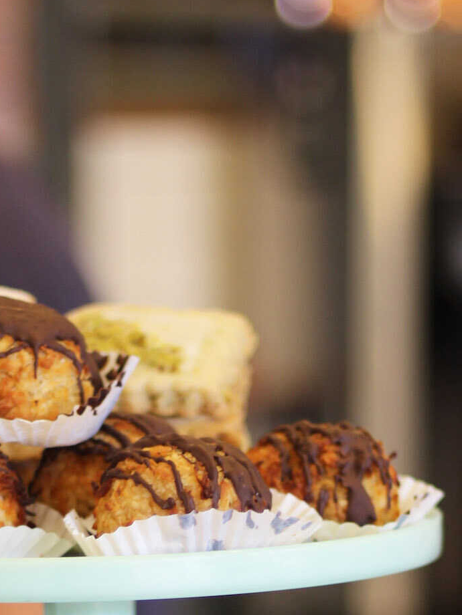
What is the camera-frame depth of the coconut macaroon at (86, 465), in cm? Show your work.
Opposite edges: (52, 509), (151, 415)
True size across the line of sight: about 4.8 cm
Size in pixels = sqrt((151 - 52)^2 + (509 - 415)^2) = 137 px
Focal length: about 3680 px
Depth = focal length * true size / size in pixels = 3680 * 4.8 / 137 = 128.9 cm
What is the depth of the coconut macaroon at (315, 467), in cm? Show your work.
Opposite edges: (248, 456), (392, 457)
True size across the line of sight: about 5.1 cm
Size in pixels = sqrt((392 - 248)^2 + (457 - 456)^2) = 144 px
Depth = focal length * true size / size in pixels = 3680 * 5.1 / 144 = 130.3 cm
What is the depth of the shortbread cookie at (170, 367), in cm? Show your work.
Opposite edges: (72, 322), (255, 333)
True size across the line of sight: about 6.8 cm
Size in pixels = sqrt((255 - 72)^2 + (333 - 322)^2) = 183 px
Depth = focal length * true size / size in pixels = 3680 * 6.8 / 183 = 136.7 cm
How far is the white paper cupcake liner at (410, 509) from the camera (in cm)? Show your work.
Opposite edges: (320, 541), (423, 481)
True size across the line of sight: about 4.3 cm
Size in pixels = sqrt((423 - 320)^2 + (541 - 481)^2) = 119 px
Depth = focal length * true size / size in pixels = 3680 * 4.3 / 119 = 133.0 cm
